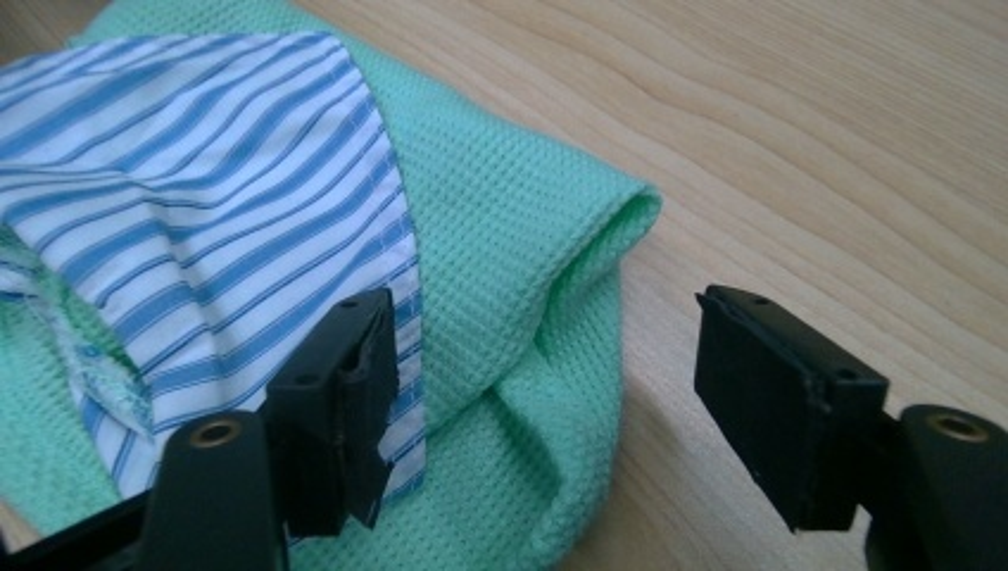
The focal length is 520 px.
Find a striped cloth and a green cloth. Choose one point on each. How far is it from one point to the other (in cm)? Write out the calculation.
Striped cloth: pixel (205, 198), depth ≈ 10.2 cm
Green cloth: pixel (531, 217), depth ≈ 11.2 cm
Gap in the image plane ≈ 6.5 cm
Depth gap = 11.2 − 10.2 = 1.0 cm
Distance = √(gap in the image plane² + depth gap²) = √(6.5² + 1.0²) = 6.6 cm
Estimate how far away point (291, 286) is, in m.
0.095
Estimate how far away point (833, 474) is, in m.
0.066
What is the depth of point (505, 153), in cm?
11.9
